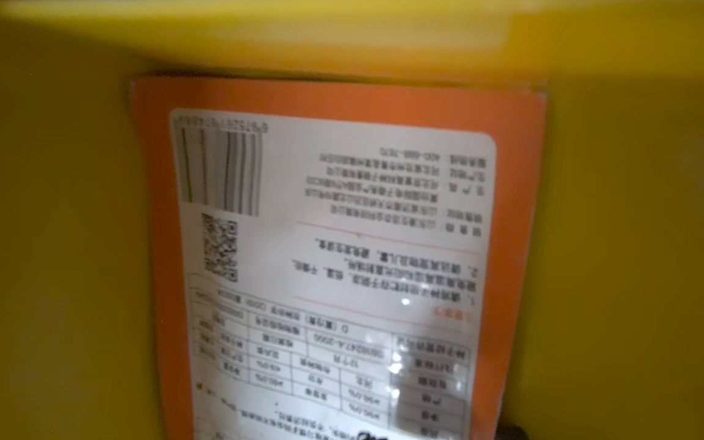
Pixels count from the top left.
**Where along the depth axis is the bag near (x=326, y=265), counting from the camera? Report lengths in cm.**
10.3 cm

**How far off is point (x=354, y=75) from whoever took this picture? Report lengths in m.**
0.091 m

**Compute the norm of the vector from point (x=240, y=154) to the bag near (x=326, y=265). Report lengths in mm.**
34 mm

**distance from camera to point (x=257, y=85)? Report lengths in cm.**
10.2 cm

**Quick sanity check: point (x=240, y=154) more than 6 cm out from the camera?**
yes

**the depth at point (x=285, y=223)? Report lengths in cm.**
10.7 cm

